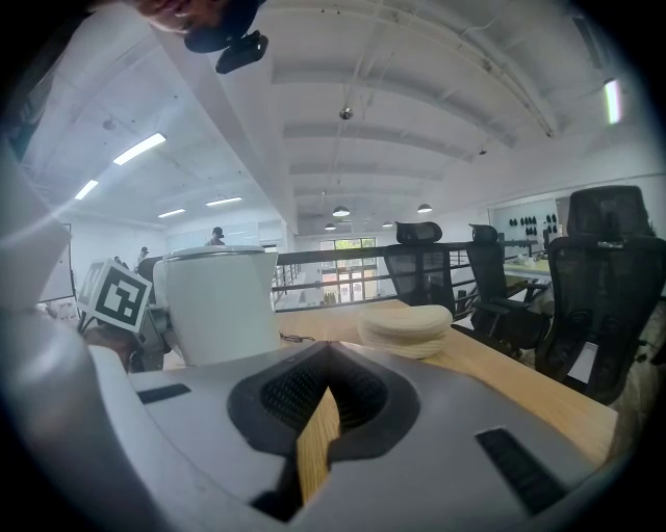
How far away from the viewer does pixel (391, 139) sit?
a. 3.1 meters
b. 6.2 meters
a
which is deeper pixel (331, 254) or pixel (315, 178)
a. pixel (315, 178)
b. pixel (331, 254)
a
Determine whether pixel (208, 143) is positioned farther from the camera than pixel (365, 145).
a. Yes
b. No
b
